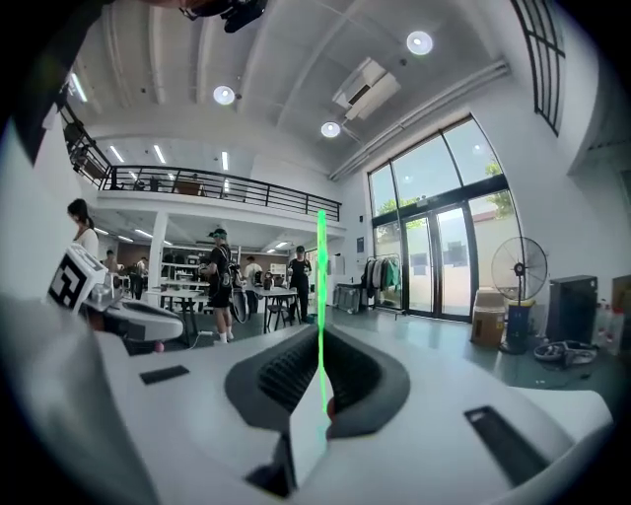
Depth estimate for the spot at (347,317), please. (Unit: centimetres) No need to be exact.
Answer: ~355 centimetres.
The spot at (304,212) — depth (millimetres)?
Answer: ~4815 millimetres.
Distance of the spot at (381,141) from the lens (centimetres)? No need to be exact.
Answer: ~367 centimetres.
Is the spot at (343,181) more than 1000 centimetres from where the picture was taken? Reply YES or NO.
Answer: NO.
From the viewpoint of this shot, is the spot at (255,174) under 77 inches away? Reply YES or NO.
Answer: NO.
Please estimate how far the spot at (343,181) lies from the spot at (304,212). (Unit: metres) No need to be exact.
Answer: ~2.20 metres.
